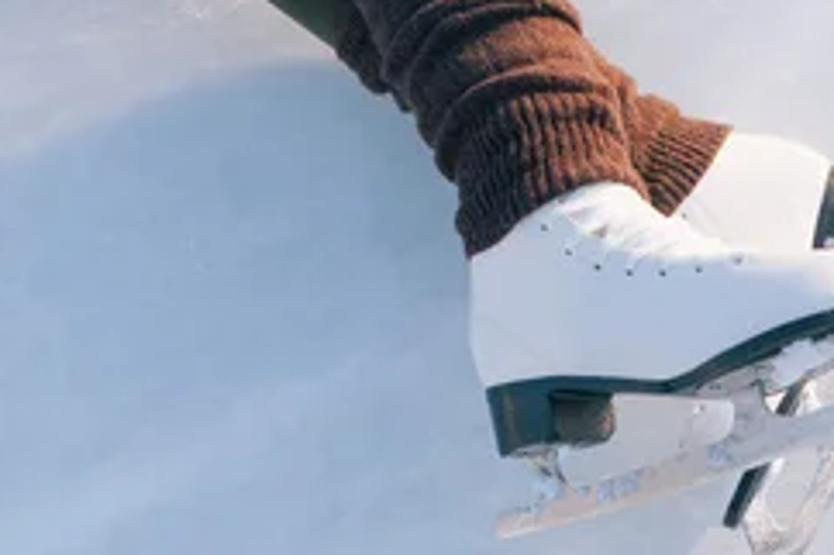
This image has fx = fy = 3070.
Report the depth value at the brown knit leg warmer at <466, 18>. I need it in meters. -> About 1.834 m.
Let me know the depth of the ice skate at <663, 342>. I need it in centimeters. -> It's 184.9 cm away.
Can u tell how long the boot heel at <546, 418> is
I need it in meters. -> Around 0.075 m, longest side.
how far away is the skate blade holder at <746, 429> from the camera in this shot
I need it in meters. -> I'd say 1.909 m.
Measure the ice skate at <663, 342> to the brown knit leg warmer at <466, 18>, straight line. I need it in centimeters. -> I get 22.7 cm.
